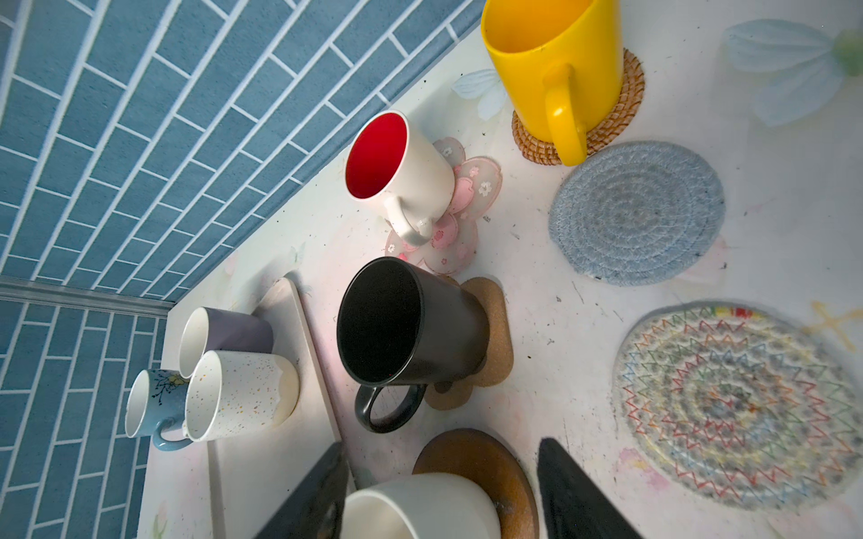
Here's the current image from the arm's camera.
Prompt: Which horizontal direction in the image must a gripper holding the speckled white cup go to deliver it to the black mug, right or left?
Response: right

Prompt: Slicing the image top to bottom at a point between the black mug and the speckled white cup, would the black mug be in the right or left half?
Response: right

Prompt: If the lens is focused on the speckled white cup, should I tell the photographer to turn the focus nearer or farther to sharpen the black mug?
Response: nearer

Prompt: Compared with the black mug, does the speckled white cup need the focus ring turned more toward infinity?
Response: yes

